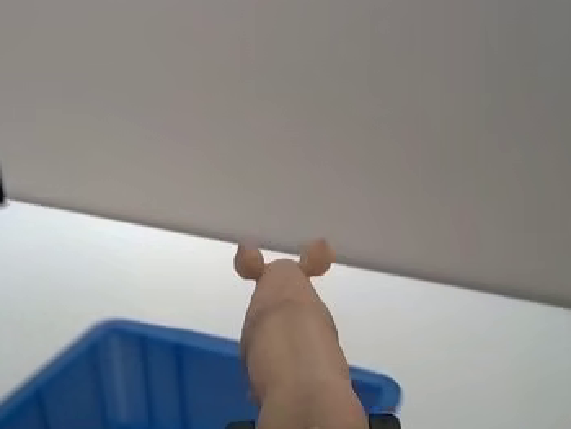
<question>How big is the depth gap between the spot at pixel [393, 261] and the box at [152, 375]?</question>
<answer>My estimate is 22.2 centimetres.</answer>
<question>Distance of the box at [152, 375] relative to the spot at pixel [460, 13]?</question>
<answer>Just about 35.0 centimetres.</answer>
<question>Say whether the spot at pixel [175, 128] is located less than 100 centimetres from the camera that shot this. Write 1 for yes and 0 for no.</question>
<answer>1</answer>
